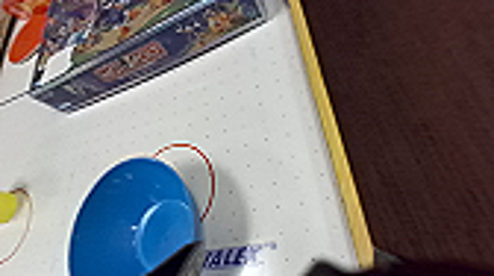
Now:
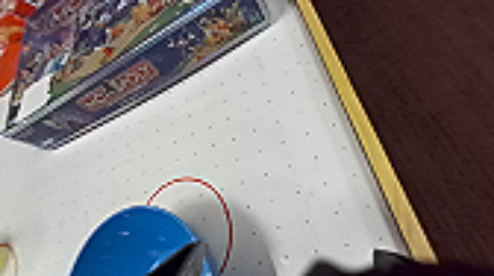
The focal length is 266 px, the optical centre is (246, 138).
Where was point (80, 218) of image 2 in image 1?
[88, 172]
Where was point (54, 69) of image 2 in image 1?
[76, 41]
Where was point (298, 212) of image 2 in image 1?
[268, 177]
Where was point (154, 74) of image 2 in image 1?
[162, 54]
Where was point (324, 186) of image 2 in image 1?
[292, 158]
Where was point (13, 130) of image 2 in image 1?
[36, 92]
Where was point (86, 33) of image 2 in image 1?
[107, 13]
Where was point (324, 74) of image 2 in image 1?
[304, 68]
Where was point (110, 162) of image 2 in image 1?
[118, 127]
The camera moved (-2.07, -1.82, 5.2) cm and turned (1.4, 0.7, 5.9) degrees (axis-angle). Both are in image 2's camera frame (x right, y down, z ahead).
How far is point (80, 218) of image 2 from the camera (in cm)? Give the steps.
In image 1: (88, 172)
Lens distortion: small
With the camera's turn undone = (88, 172) rotated by (-1.4, -0.7, -5.9) degrees = (88, 195)
Disparity in y = 195 − 218 = -23 px
Pixels from centre = 195 − 138 = 57 px
Depth = (focal length × move down − pixels from centre × move ahead) / disparity = (266 × (-1.82) − 57 × 5.2) / (-23) = (-484.12 − 296.4) / (-23) = -780.52 / (-23) = 33.9 cm
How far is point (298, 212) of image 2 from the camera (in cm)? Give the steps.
In image 1: (268, 177)
Lens distortion: small
With the camera's turn undone = (268, 177) rotated by (-1.4, -0.7, -5.9) degrees = (269, 181)
Disparity in y = 181 − 212 = -31 px
Pixels from centre = 181 − 138 = 43 px
Depth = (focal length × move down − pixels from centre × move ahead) / disparity = (266 × (-1.82) − 43 × 5.2) / (-31) = (-484.12 − 223.6) / (-31) = -707.72 / (-31) = 22.8 cm
